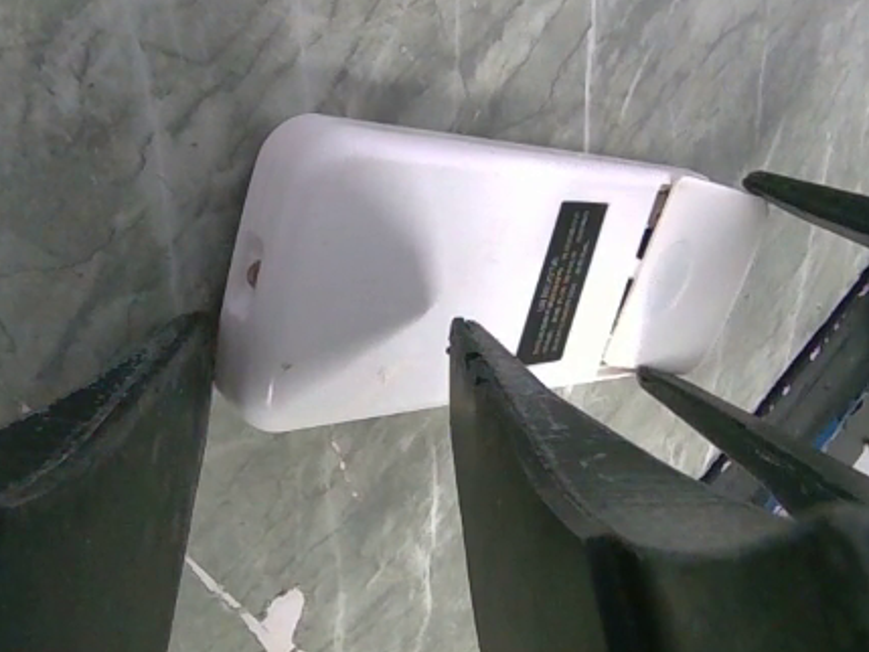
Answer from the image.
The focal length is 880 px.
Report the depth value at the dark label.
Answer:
About 7.1 inches.
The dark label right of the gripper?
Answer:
Yes.
